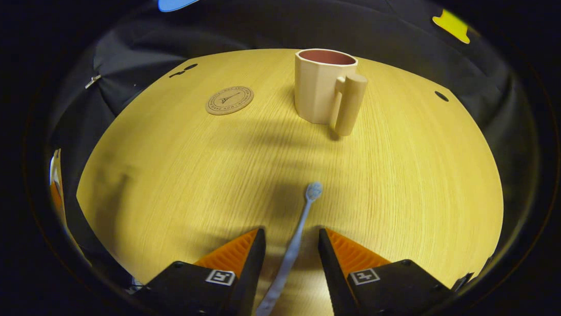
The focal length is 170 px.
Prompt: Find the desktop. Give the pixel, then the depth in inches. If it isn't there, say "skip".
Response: (167,177), 7.2 inches

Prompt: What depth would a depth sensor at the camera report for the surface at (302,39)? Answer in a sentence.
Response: The depth is 15.4 inches.

